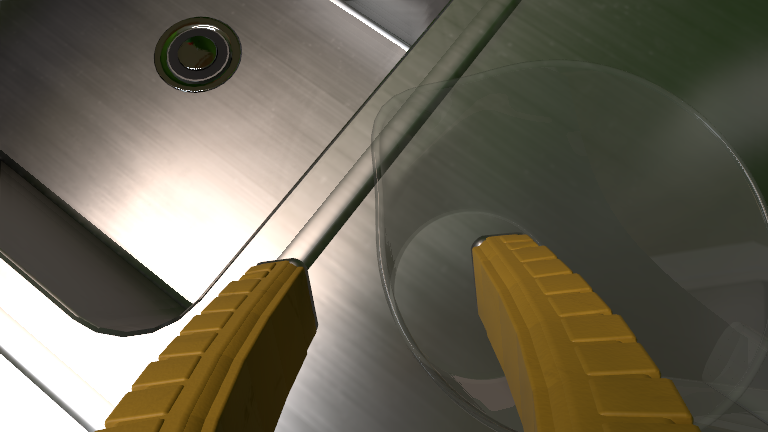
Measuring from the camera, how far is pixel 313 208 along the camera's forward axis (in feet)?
0.96

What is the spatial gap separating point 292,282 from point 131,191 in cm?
38.7

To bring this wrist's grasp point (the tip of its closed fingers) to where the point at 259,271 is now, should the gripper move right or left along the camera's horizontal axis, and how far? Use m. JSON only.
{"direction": "left", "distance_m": 0.043}

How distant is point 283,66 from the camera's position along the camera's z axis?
1.675 ft

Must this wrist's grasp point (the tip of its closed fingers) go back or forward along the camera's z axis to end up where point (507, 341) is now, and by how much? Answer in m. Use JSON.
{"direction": "back", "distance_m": 0.046}

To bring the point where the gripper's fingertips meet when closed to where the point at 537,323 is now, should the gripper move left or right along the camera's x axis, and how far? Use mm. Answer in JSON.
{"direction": "right", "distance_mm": 30}

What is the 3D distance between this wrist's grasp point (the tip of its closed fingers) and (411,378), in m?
0.12

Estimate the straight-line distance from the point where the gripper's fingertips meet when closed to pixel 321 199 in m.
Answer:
0.14

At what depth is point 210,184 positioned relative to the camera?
1.555ft

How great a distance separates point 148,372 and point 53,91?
1.673 ft

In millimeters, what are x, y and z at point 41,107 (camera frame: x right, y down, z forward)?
(-346, -110, 491)

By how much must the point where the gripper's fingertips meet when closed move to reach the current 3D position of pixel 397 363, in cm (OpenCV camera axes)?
(0.5, 5.7, 10.5)

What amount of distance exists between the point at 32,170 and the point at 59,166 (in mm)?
25

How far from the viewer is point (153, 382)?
0.334 feet

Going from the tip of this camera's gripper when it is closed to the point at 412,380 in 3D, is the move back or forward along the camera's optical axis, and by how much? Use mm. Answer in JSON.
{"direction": "forward", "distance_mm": 103}

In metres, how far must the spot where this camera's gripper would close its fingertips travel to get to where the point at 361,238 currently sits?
0.12

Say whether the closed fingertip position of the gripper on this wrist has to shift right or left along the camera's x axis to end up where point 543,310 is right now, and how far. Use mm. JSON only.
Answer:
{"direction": "right", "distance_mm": 33}

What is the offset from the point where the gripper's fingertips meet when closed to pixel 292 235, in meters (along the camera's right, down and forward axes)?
(-0.057, -0.014, 0.120)

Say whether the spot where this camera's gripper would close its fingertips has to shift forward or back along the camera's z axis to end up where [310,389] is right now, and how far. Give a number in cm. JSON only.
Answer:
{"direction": "forward", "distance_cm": 10.0}

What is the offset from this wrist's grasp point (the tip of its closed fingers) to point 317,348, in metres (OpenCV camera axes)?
(-0.040, 0.049, 0.106)
